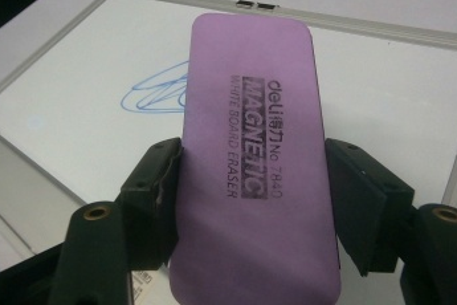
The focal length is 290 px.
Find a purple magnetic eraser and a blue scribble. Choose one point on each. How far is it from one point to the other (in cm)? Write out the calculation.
Purple magnetic eraser: pixel (253, 256), depth ≈ 8.2 cm
Blue scribble: pixel (154, 96), depth ≈ 26.6 cm
Offset across the image ≈ 10.6 cm
Depth offset = 26.6 − 8.2 = 18.4 cm
Total distance = √(offset across the image² + depth offset²) = √(10.6² + 18.4²) = 21.2 cm
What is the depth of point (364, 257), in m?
0.074
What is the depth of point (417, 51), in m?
0.219
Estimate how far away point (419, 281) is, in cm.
6.1
